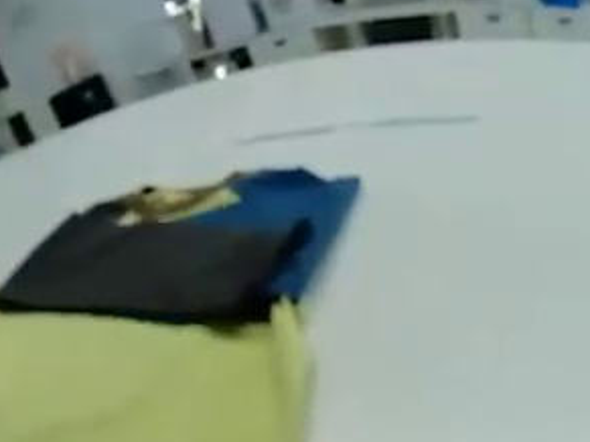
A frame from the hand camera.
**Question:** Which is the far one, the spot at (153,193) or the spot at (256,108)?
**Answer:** the spot at (256,108)

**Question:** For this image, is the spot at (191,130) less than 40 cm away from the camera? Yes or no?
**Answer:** no

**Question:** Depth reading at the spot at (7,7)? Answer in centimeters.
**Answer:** 239.6 cm

